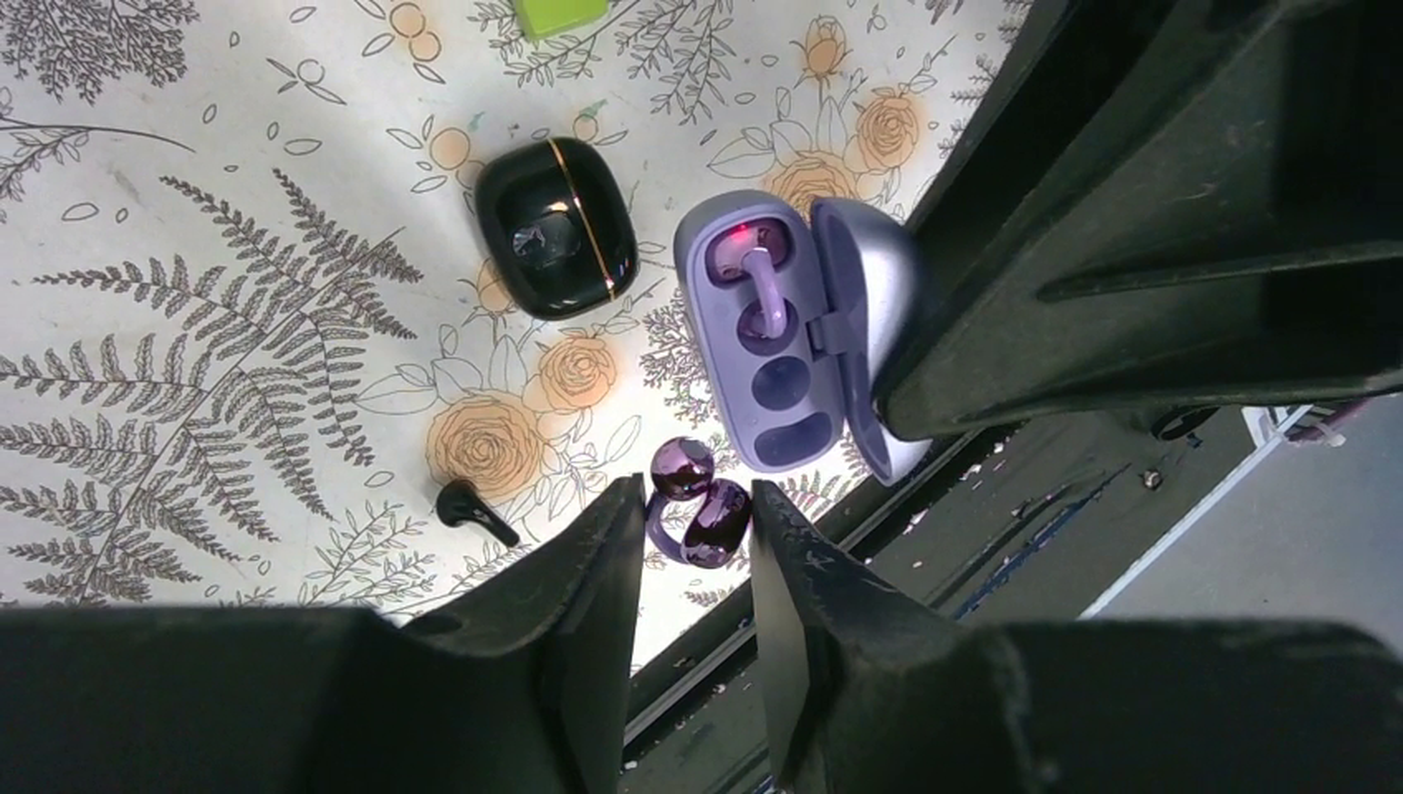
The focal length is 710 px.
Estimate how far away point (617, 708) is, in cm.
10.3
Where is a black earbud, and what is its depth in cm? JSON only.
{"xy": [460, 508], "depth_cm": 23.4}
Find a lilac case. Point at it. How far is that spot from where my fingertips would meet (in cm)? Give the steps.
Where the fingertips would meet: at (694, 494), depth ≈ 14.9 cm
Lilac case: at (791, 381), depth ≈ 15.0 cm
Ahead = object depth - fingertip depth = 15.0 - 14.9 = 0.1 cm
Right of the fingertips ≈ 2.0 cm
Down from the fingertips ≈ -2.4 cm
Distance = √(ahead² + right² + down²) = √(0.1² + 2.0² + (-2.4)²) = 3.1 cm
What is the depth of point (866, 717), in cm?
4.9
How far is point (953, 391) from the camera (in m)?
0.127
